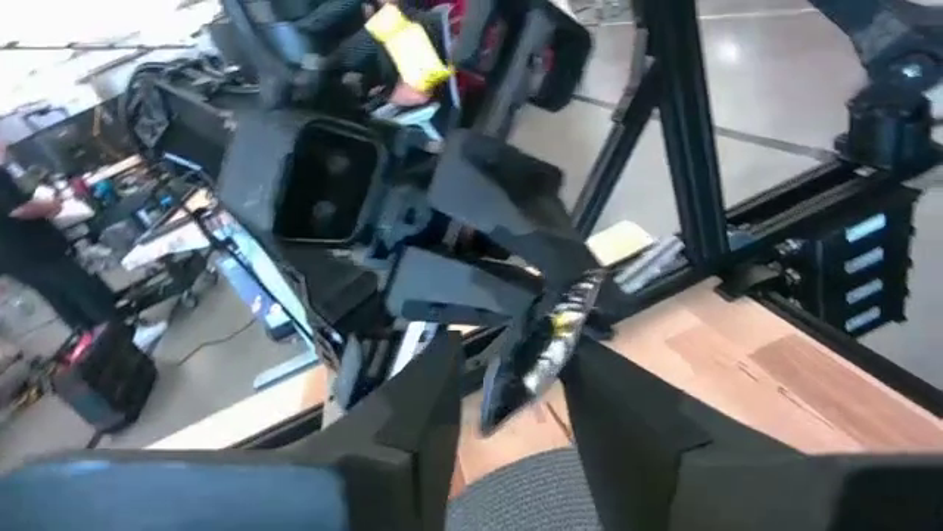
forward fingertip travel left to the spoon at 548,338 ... 5 millimeters.
